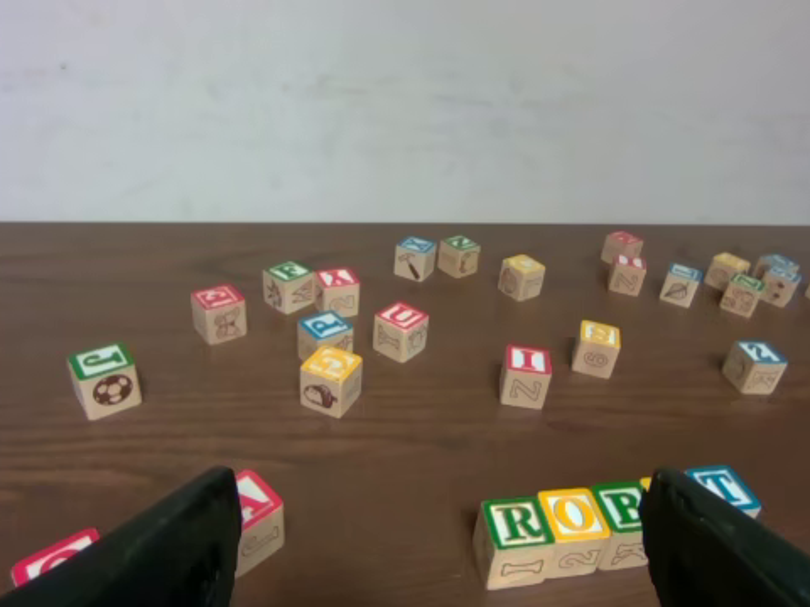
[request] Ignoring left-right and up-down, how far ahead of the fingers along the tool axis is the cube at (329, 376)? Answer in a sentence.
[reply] The axial distance from the jaws to the cube at (329, 376) is 21 centimetres.
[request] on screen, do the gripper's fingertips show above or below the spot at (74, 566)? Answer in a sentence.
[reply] In the image, the gripper's fingertips are above the spot at (74, 566).
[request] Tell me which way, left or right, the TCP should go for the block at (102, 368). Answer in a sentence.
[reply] The block at (102, 368) lies to the gripper's left.
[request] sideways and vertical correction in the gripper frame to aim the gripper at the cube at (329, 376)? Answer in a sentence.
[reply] The in-plane displacement from the gripper axis to the cube at (329, 376) amounts to 7 centimetres to the left and 12 centimetres down.
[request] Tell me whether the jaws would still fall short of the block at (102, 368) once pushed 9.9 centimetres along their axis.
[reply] yes
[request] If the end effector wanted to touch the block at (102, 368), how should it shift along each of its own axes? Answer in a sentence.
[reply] In the gripper frame, the offset from the fingertips to the block at (102, 368) is 20 centimetres to the left, 10 centimetres down and 20 centimetres forward.
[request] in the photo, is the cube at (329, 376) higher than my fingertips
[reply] Yes.
